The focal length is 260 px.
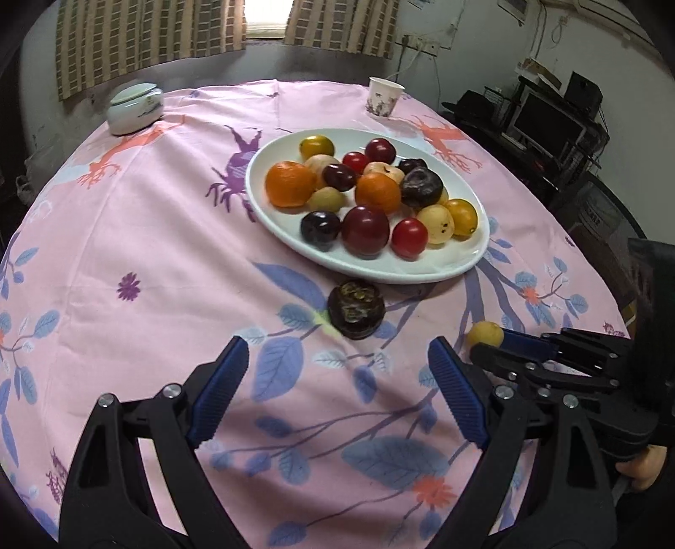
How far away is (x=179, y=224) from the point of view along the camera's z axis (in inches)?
8.27

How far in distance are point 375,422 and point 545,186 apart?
1075 millimetres

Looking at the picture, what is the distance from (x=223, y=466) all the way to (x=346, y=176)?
9.38 inches

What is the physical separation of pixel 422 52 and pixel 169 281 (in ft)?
4.669

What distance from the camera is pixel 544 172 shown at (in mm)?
749

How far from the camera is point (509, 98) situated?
104.7 cm

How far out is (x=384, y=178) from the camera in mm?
222

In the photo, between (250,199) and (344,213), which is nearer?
(250,199)

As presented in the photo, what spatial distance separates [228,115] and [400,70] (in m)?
1.021

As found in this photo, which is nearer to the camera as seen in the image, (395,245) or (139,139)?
(395,245)

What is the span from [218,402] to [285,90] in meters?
0.650

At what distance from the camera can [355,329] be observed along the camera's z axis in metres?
0.163

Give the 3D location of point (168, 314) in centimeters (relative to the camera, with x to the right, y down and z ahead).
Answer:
(-12.4, 3.4, 15.9)

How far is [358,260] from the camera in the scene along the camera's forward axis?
8.22 inches

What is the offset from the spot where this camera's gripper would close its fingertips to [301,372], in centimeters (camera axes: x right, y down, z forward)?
(-2.3, 3.1, 2.2)

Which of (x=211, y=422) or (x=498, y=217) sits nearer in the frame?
(x=211, y=422)

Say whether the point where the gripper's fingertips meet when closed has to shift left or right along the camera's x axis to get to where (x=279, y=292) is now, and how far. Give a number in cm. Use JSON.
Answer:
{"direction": "left", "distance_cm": 4.1}

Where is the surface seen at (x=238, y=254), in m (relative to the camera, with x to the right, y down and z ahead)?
(-0.079, -0.011, 0.197)

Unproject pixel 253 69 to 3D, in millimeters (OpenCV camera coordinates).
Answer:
(-358, -851, 826)

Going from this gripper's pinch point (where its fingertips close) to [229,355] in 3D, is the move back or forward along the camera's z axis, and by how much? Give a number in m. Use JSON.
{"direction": "back", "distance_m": 0.035}

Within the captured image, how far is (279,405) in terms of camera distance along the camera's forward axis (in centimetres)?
13.7

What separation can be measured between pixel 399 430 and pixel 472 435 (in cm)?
8.5

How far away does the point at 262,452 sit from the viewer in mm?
116

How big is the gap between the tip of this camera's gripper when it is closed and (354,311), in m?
0.038

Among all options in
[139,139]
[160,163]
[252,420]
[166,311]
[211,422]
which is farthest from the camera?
[139,139]

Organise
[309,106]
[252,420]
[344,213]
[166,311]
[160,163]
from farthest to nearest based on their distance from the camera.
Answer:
[309,106] → [160,163] → [344,213] → [166,311] → [252,420]

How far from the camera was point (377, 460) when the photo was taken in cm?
12.1
